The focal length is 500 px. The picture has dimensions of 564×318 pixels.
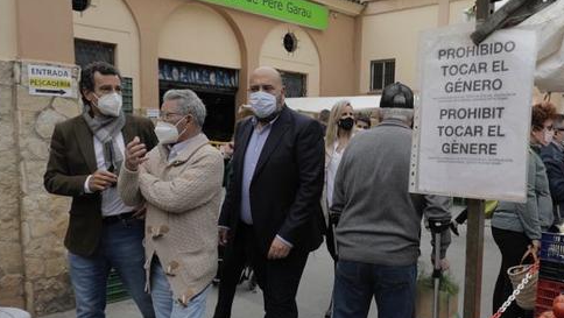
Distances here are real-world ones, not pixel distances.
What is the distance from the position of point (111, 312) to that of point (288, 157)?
275cm

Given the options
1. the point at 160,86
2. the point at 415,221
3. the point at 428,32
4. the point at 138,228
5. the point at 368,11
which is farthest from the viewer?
the point at 368,11

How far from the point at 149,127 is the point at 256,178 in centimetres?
97

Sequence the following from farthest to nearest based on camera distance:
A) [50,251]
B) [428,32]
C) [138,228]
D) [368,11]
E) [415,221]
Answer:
[368,11] → [50,251] → [138,228] → [415,221] → [428,32]

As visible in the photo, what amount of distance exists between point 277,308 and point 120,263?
1032 mm

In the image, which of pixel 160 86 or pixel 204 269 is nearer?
pixel 204 269

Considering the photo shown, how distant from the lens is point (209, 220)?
2833 mm

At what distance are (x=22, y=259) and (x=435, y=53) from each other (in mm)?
4190

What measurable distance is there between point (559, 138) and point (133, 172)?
460 cm

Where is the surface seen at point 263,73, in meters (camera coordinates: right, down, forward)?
(-0.10, -0.51, 3.11)

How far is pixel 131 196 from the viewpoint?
2913 mm

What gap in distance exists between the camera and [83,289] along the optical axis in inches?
127

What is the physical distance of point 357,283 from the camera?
2.76 m

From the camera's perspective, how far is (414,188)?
1748 millimetres

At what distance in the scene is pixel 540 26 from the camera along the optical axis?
358 cm

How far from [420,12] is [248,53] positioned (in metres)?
6.14

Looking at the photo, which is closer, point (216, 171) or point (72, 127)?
point (216, 171)

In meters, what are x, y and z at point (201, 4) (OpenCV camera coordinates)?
(-1.88, -3.66, 12.40)

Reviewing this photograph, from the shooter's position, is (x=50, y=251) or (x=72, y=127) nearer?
(x=72, y=127)

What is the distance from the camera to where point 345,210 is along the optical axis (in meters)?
2.85

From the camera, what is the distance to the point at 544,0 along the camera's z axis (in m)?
1.41

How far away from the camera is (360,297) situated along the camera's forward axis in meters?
2.81

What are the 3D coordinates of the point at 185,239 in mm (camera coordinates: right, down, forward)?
(-520, 446, 2781)
